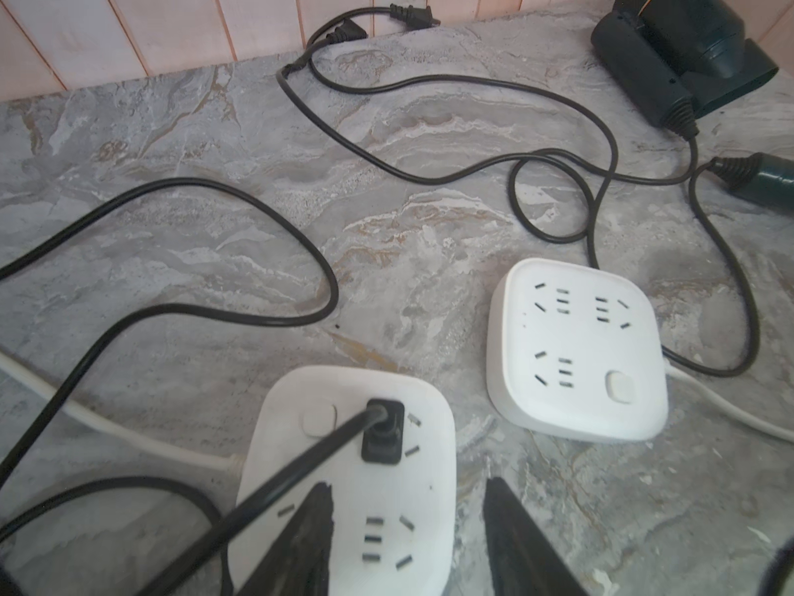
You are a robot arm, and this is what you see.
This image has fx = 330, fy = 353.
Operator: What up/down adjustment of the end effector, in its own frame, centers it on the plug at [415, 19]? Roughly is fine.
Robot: up 18 cm
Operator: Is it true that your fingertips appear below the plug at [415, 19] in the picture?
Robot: yes
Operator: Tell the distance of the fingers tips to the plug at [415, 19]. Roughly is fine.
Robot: 42 cm
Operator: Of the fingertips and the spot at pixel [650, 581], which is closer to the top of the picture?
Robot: the fingertips
